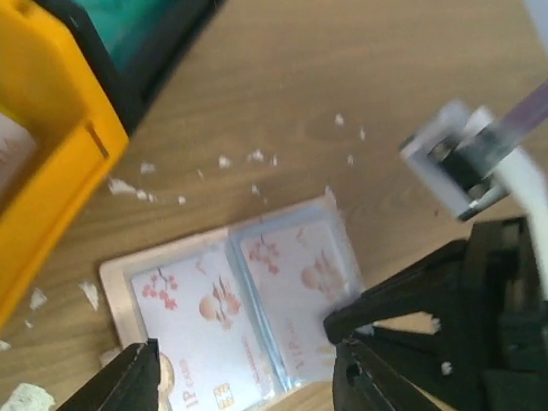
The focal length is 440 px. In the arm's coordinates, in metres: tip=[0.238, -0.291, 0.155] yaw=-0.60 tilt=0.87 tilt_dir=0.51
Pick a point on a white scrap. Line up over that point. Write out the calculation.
White scrap: at (28, 404)
Where the gripper would land: (113, 361)
Offset right in the picture ≈ -0.036 m
Offset up in the picture ≈ -0.018 m
Picture right, in the arm's axes = (cos(yaw), sin(yaw)) = (cos(-0.60), sin(-0.60)) = (0.825, -0.565)
Picture up, in the arm's axes = (-sin(yaw), cos(yaw)) = (0.565, 0.825)
Move = offset right · picture right + offset up · picture up = -0.036 · (0.825, -0.565) + (-0.018) · (0.565, 0.825) = (-0.040, 0.005) m
Goal = tip + move = (0.238, -0.291) + (-0.040, 0.005) = (0.198, -0.286) m
Length of the move = √((-0.040)² + 0.005²) = 0.040 m
Already lined up (within 0.02 m)? 0.040 ≥ 0.02, so no
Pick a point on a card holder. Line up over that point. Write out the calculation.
Card holder: at (240, 347)
Where the gripper would land: (113, 361)
Offset right in the picture ≈ 0.067 m
Offset up in the picture ≈ 0.006 m
Picture right, in the arm's axes = (cos(yaw), sin(yaw)) = (cos(-0.60), sin(-0.60)) = (0.825, -0.565)
Picture up, in the arm's axes = (-sin(yaw), cos(yaw)) = (0.565, 0.825)
Move = offset right · picture right + offset up · picture up = 0.067 · (0.825, -0.565) + 0.006 · (0.565, 0.825) = (0.059, -0.033) m
Goal = tip + move = (0.238, -0.291) + (0.059, -0.033) = (0.297, -0.324) m
Length of the move = √(0.059² + (-0.033)²) = 0.068 m
Already lined up (within 0.02 m)? 0.068 ≥ 0.02, so no
